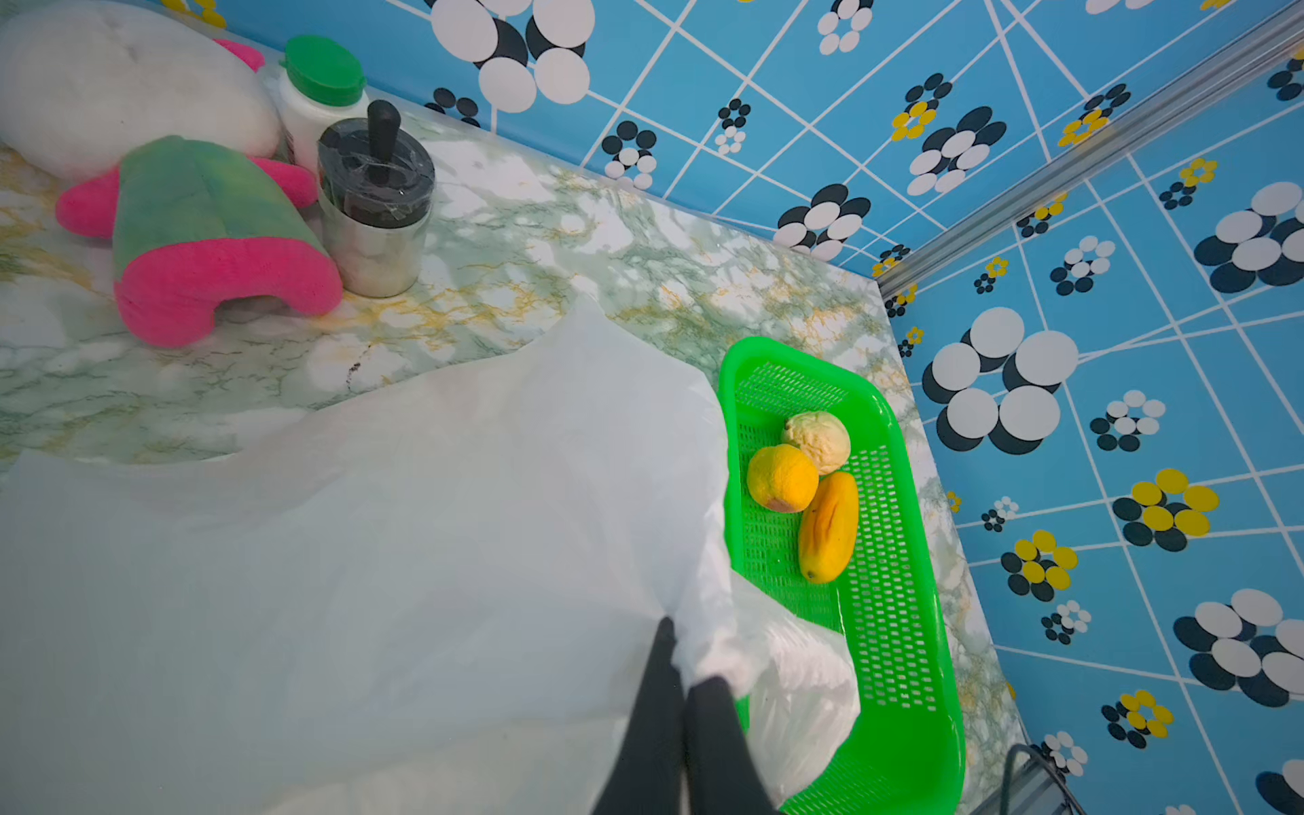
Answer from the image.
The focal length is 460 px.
Asked to hand over the right-hand one of the two as seen in the picture, which would you give, the plush toy seen at 201,227 or the yellow fruit seen at 830,519?
the yellow fruit
The arm must reach the plush toy seen at 201,227, starting from the yellow fruit seen at 830,519; which direction across the image is that, left or right?
left
